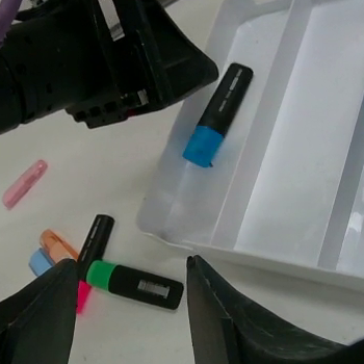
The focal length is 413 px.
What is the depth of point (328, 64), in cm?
34.0
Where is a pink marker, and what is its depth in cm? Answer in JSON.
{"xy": [95, 242], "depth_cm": 41.9}
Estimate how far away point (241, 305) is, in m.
0.096
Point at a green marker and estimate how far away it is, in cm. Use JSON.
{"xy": [133, 285], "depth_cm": 36.2}
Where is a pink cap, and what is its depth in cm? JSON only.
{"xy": [26, 184], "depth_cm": 56.6}
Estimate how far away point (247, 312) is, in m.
0.091
